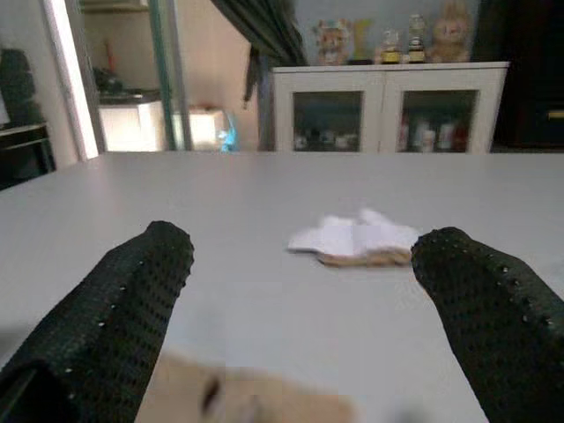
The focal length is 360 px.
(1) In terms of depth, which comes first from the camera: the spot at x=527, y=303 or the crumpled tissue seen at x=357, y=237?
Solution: the spot at x=527, y=303
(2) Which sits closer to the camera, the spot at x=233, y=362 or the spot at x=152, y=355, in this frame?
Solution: the spot at x=152, y=355
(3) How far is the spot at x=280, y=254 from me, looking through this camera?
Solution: 33.5 centimetres
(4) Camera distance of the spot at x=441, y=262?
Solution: 9.4 centimetres
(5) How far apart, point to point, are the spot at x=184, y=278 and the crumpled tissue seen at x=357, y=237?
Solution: 26.7 centimetres
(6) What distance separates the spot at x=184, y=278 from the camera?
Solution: 10.1 centimetres
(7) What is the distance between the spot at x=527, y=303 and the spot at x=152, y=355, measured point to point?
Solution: 7.6 centimetres
